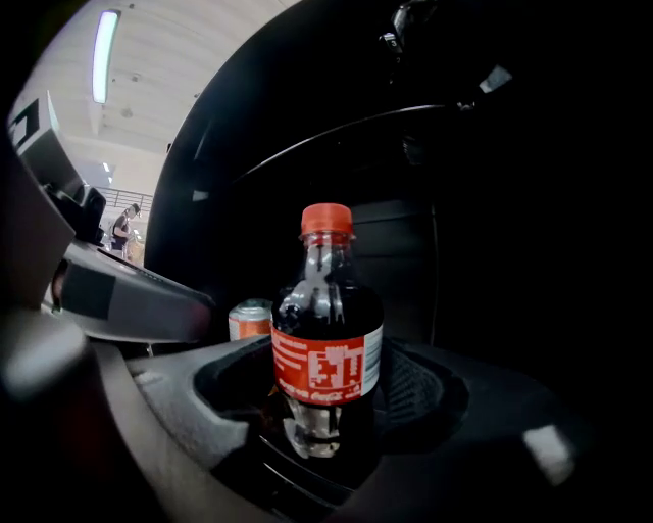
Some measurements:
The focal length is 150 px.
depth at the dark bottle: 54 mm
the spot at pixel (310, 286) or the spot at pixel (398, 234) farther away: the spot at pixel (398, 234)
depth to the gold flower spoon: no gold flower spoon in view
depth at the spot at pixel (243, 341): 69 mm
